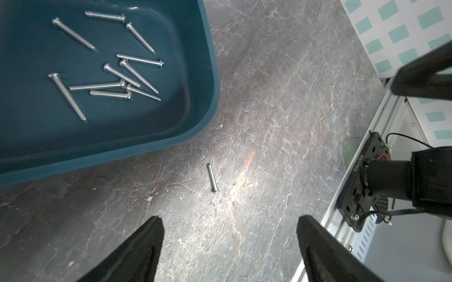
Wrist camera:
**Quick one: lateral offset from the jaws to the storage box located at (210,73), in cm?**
1.5 centimetres left

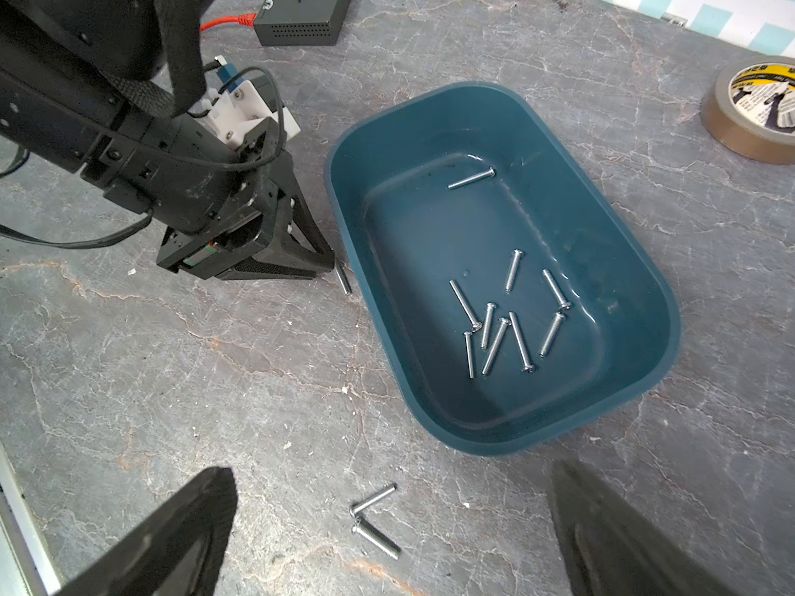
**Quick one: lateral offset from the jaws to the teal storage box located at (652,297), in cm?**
15.4 centimetres right

